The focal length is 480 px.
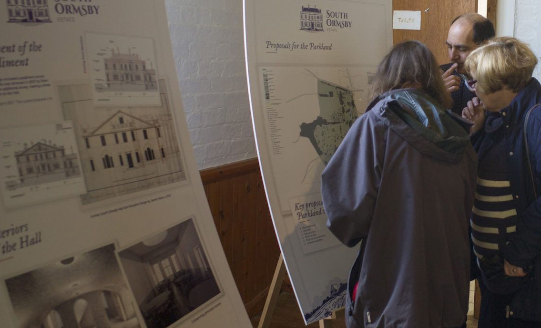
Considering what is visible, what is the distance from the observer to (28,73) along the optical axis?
3.47ft

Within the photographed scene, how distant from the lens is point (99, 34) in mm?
1203

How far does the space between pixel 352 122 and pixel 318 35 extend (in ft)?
1.17

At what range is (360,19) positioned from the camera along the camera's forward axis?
191 centimetres

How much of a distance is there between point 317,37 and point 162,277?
103 centimetres

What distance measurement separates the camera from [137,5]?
4.29 feet

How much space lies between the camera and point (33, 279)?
102cm

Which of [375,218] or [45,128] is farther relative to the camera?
[375,218]

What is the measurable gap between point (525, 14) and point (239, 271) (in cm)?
210

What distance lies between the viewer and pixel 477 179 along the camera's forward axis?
5.23 ft

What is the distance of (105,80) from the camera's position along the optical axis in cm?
121

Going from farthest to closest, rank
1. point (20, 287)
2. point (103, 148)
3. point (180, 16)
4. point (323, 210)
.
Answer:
1. point (180, 16)
2. point (323, 210)
3. point (103, 148)
4. point (20, 287)

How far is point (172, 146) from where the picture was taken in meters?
1.37

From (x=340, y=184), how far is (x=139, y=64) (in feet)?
2.08

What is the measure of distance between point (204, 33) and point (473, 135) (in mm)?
1401

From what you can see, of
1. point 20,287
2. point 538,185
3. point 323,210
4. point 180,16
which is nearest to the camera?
point 20,287

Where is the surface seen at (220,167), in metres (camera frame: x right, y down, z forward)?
(-0.26, 0.02, 2.55)

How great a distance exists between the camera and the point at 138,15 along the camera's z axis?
1.31 metres

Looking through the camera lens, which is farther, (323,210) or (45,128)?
(323,210)

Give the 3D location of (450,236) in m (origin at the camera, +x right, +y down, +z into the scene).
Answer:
(0.51, 0.21, 1.35)

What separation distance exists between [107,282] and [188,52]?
4.78ft

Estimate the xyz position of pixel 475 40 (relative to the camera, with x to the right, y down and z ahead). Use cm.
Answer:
(88, -53, 206)

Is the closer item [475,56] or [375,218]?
[375,218]
